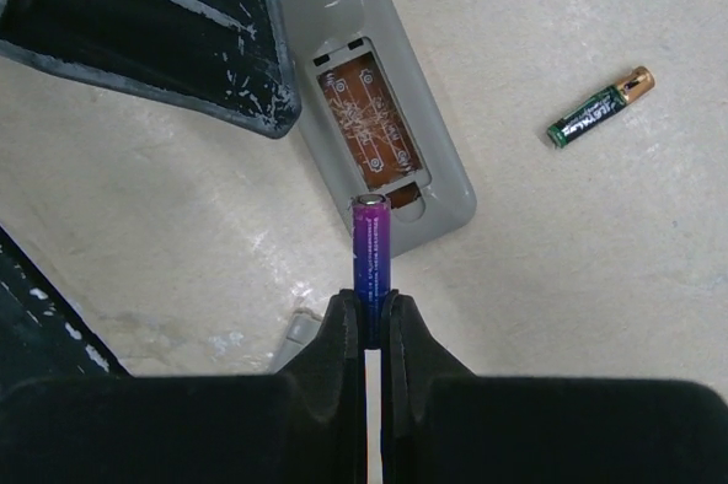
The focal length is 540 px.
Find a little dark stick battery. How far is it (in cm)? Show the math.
Location: (617, 96)
Edge pixels: (552, 139), (650, 74)
Span in pixels = √((650 - 552)² + (139 - 74)²) = 118 px
Physical span ≈ 4.4 cm
Depth = focal length · physical span / span in pixels = 540 · 4.4 / 118 = 20.1 cm
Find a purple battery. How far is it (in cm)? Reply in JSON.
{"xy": [371, 208], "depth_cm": 13.6}
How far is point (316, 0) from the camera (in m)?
0.18
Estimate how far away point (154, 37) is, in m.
0.12
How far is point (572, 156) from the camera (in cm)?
21.4
